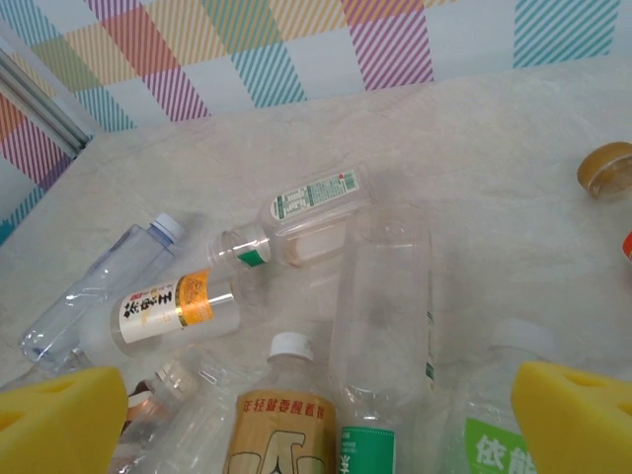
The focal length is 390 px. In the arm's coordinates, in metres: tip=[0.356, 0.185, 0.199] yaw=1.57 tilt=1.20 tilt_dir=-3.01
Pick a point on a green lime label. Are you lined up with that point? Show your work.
Green lime label: pixel (367, 453)
Where the gripper would land, going straight down: below the image
Gap right in the image ≈ -0.019 m
Gap up in the image ≈ 0.014 m
Image right, in the arm's axes = (cos(yaw), sin(yaw)) = (cos(1.57), sin(1.57)) = (0.001, 1.000)
Image up, in the arm's axes = (-sin(yaw), cos(yaw)) = (-1.000, 0.001)
Move = gap right · image right + gap up · image up = -0.019 · (0.001, 1.000) + 0.014 · (-1.000, 0.001) = (-0.014, -0.019) m
Target = tip + move = (0.356, 0.185) + (-0.014, -0.019) = (0.342, 0.166) m
Length of the move = √((-0.014)² + (-0.019)²) = 0.024 m
Lined up (within 0.02 m)? 0.024 ≥ 0.02, so no
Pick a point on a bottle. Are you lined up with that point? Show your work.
Bottle: pixel (283, 430)
Where the gripper would land, going straight down: below the image
Gap right in the image ≈ -0.062 m
Gap up in the image ≈ 0.026 m
Image right, in the arm's axes = (cos(yaw), sin(yaw)) = (cos(1.57), sin(1.57)) = (0.001, 1.000)
Image up, in the arm's axes = (-sin(yaw), cos(yaw)) = (-1.000, 0.001)
Move = gap right · image right + gap up · image up = -0.062 · (0.001, 1.000) + 0.026 · (-1.000, 0.001) = (-0.026, -0.062) m
Target = tip + move = (0.356, 0.185) + (-0.026, -0.062) = (0.330, 0.123) m
Length of the move = √((-0.026)² + (-0.062)²) = 0.067 m
Lined up (within 0.02 m)? 0.067 ≥ 0.02, so no
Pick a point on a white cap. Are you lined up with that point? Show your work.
White cap: pixel (286, 343)
Where the gripper would land, going straight down: below the image
Gap right in the image ≈ -0.068 m
Gap up in the image ≈ 0.086 m
Image right, in the arm's axes = (cos(yaw), sin(yaw)) = (cos(1.57), sin(1.57)) = (0.001, 1.000)
Image up, in the arm's axes = (-sin(yaw), cos(yaw)) = (-1.000, 0.001)
Move = gap right · image right + gap up · image up = -0.068 · (0.001, 1.000) + 0.086 · (-1.000, 0.001) = (-0.086, -0.068) m
Target = tip + move = (0.356, 0.185) + (-0.086, -0.068) = (0.270, 0.117) m
Length of the move = √((-0.086)² + (-0.068)²) = 0.110 m
Lined up (within 0.02 m)? 0.110 ≥ 0.02, so no
